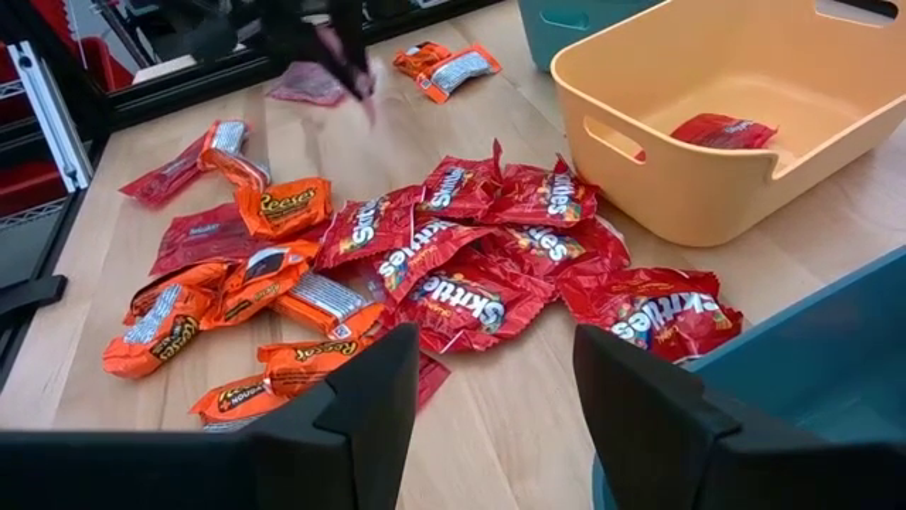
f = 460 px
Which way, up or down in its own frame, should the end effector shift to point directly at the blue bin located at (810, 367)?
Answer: down
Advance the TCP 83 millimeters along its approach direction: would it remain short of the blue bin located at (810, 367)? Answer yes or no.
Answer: no
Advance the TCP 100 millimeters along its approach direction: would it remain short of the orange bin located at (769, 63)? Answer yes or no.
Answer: yes
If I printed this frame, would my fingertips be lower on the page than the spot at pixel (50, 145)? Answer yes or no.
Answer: yes
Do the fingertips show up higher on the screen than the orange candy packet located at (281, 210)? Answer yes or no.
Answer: no
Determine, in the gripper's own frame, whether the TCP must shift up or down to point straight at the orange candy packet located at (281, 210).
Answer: down
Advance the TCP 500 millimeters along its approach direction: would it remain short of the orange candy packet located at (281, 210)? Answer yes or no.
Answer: no
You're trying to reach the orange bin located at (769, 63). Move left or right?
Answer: right
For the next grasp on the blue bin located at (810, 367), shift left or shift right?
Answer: right
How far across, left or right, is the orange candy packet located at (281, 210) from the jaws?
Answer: left: 13.9 centimeters
